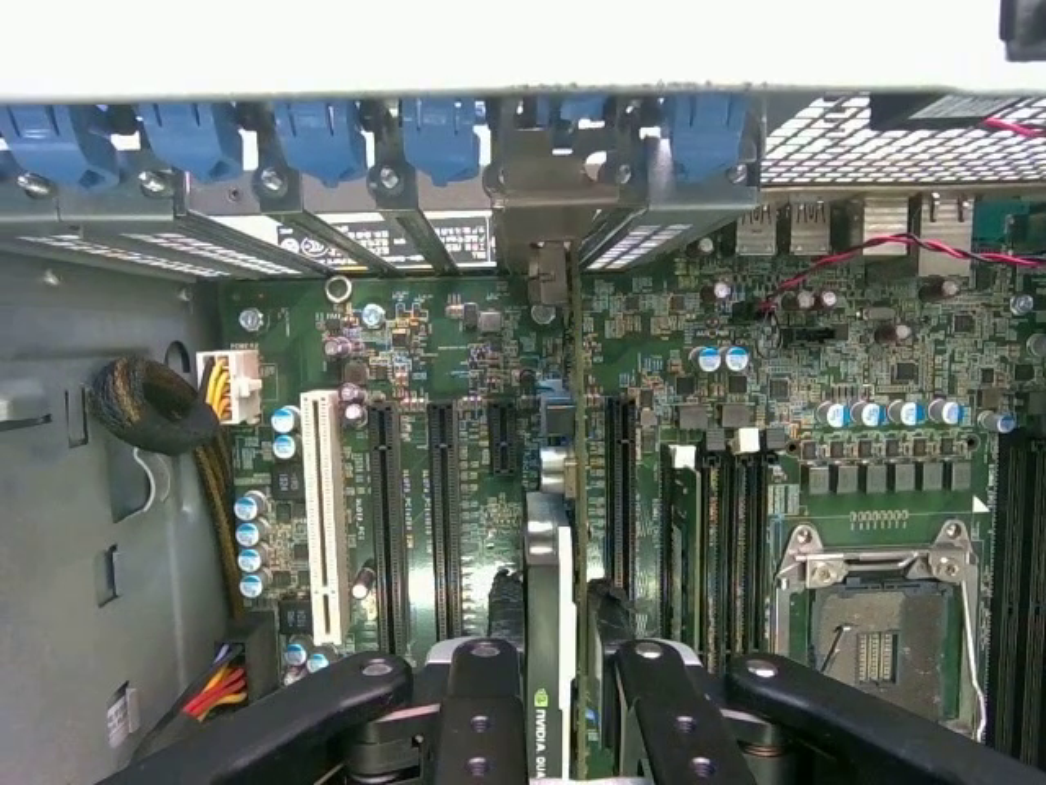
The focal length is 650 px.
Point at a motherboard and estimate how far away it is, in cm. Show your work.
Position in the image: (782, 489)
Opposite edges: (241, 544), (996, 474)
Size in pixels = √((996 − 241)² + (544 − 474)²) = 758 px
Real size ≈ 27.1 cm
Depth = focal length × real size ÷ size in pixels = 650 × 27.1 ÷ 758 = 23.2 cm
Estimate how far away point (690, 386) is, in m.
0.23
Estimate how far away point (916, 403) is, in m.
0.23
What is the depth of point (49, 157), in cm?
9.9
